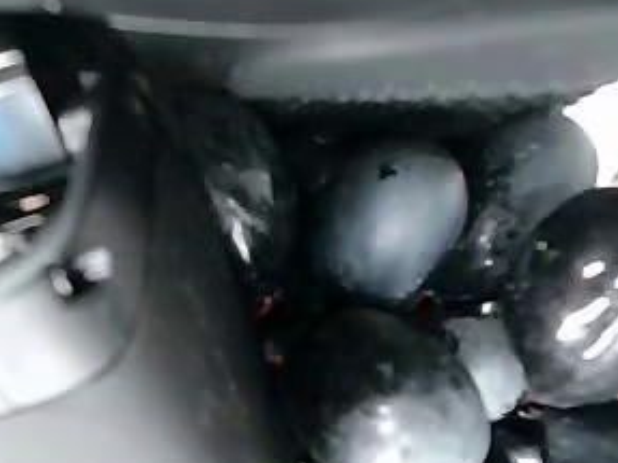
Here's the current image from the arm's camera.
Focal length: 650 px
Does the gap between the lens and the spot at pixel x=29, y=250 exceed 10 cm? nope
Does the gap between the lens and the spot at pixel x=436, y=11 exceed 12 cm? nope
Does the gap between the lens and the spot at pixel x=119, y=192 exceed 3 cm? yep
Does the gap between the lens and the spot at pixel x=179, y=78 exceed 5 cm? yep
